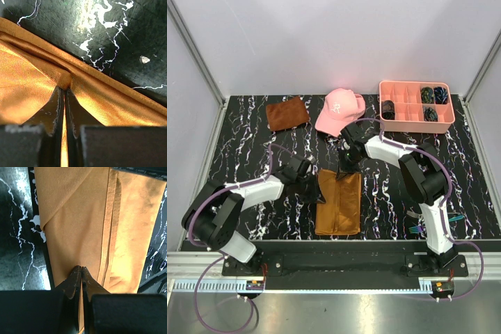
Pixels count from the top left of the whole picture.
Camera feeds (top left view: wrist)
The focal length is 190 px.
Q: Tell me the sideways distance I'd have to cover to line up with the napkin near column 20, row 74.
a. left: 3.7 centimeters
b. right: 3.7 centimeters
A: a.
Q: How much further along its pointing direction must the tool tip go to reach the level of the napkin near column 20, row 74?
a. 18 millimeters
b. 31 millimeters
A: a.
